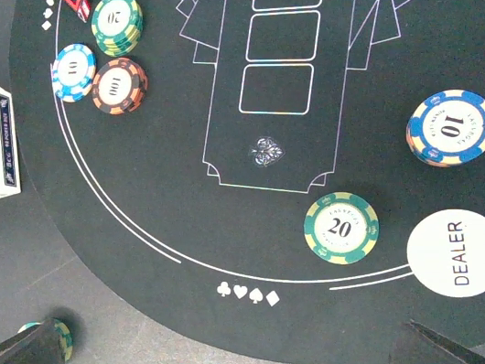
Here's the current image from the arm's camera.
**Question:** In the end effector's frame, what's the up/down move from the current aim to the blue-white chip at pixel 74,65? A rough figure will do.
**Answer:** Roughly 6 cm up.

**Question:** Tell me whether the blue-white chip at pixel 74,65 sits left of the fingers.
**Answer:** yes

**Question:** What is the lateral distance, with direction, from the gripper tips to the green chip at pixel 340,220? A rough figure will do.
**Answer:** 7 cm to the right.

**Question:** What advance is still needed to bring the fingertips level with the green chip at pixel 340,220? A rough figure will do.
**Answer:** About 11 cm.

